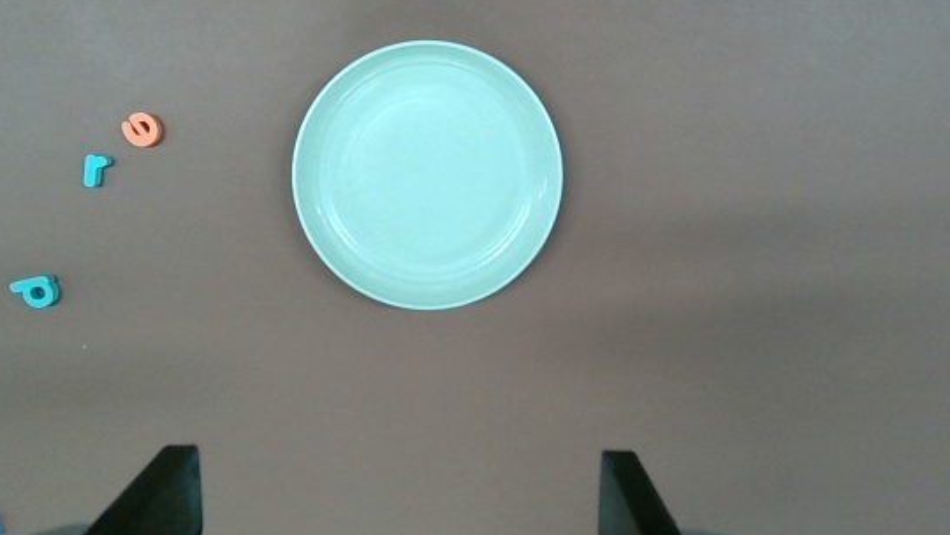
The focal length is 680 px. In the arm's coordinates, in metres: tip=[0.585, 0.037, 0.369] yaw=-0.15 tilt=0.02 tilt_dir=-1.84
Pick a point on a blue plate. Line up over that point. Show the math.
Blue plate: pixel (430, 171)
Where the gripper would land: (434, 229)
Error right in the image ≈ -0.003 m
Error up in the image ≈ 0.045 m
Image right, in the arm's axes = (cos(yaw), sin(yaw)) = (cos(-0.15), sin(-0.15)) = (0.989, -0.149)
Image up, in the arm's axes = (-sin(yaw), cos(yaw)) = (0.149, 0.989)
Move = error right × image right + error up × image up = -0.003 × (0.989, -0.149) + 0.045 × (0.149, 0.989) = (0.004, 0.045) m
Goal = tip + move = (0.585, 0.037) + (0.004, 0.045) = (0.589, 0.082) m
Length of the move = √(0.004² + 0.045²) = 0.045 m
Lined up before moving (within 0.02 m)? 0.045 ≥ 0.02, so no
